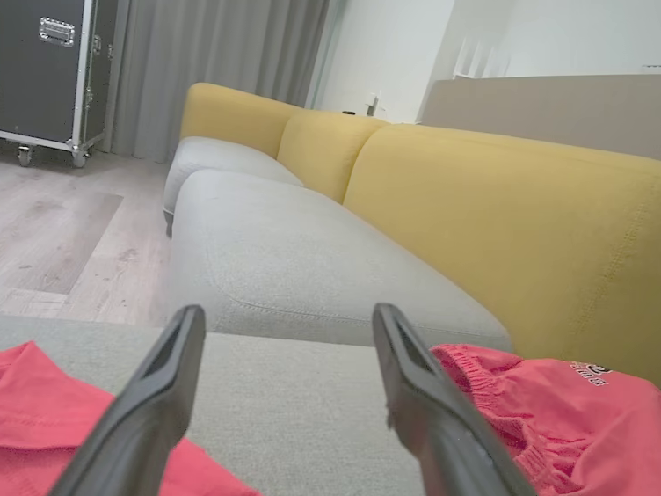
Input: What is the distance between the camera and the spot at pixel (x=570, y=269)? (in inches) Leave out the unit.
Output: 30.1
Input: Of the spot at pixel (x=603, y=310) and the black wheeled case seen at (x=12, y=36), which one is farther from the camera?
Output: black wheeled case seen at (x=12, y=36)
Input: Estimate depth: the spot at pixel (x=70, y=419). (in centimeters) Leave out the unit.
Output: 17.7
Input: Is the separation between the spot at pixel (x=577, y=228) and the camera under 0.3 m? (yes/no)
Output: no
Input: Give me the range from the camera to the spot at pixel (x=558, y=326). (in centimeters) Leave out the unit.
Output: 76.6
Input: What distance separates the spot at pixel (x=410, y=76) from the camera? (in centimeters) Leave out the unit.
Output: 202.7
